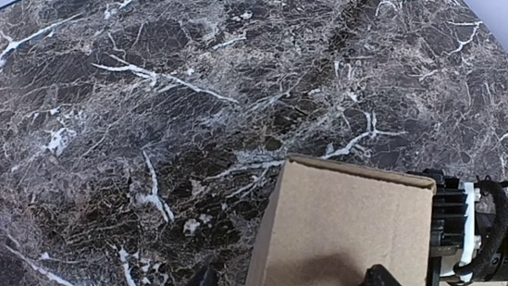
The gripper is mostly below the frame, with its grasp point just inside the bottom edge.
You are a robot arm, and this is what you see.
<question>How far forward is the cardboard seen at (338, 218), measured from the fingertips along where the gripper points? Reply in plain English.</question>
<answer>Roughly 2.4 centimetres ahead of the tips.</answer>
<question>Is the cardboard seen at (338, 218) on the left or right of the gripper as seen in the photo? Reply in plain English.</question>
<answer>I'd say right.</answer>
<question>Using the camera on my hand, how far up or down is the cardboard seen at (338, 218) from where I point? Reply in plain English.</question>
<answer>About 0.7 centimetres up.</answer>
